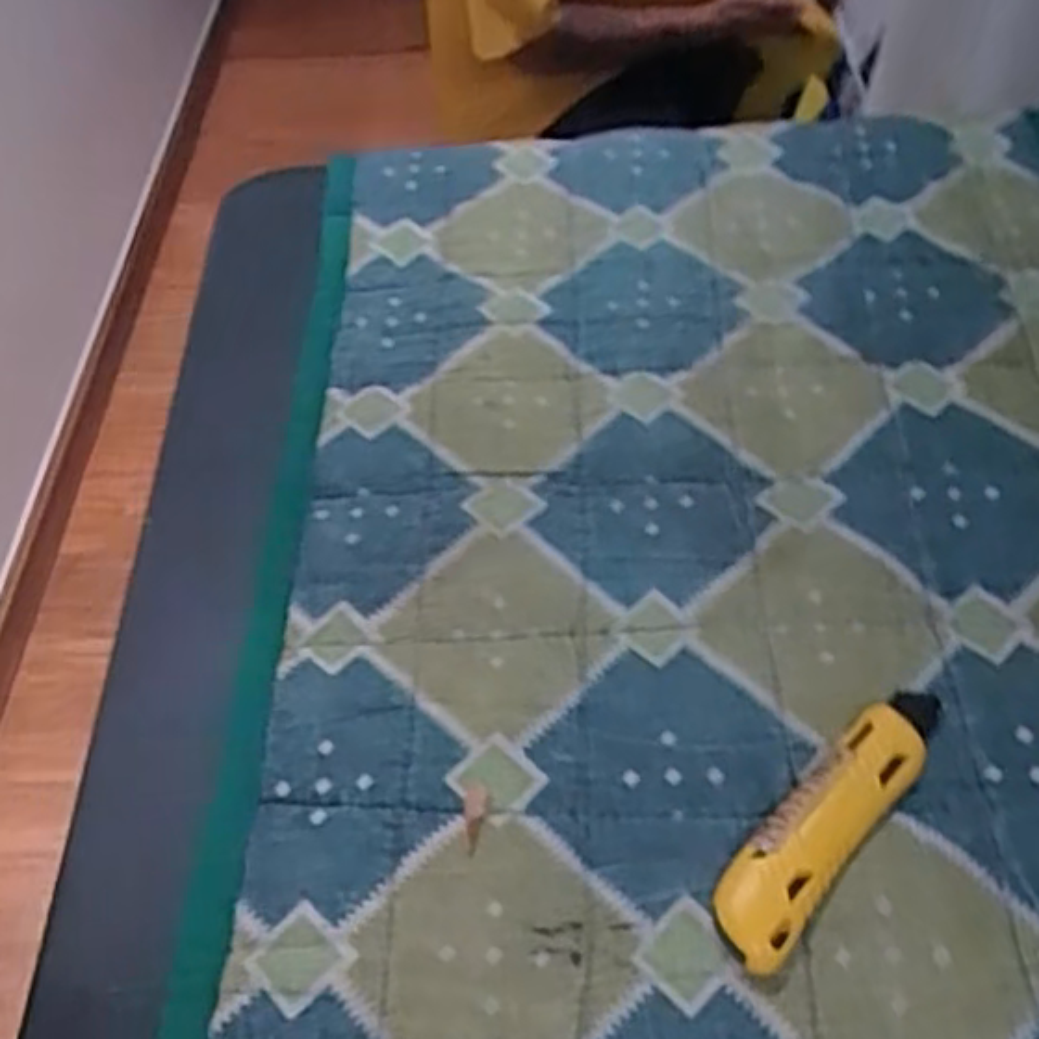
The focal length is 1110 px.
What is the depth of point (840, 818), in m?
0.444
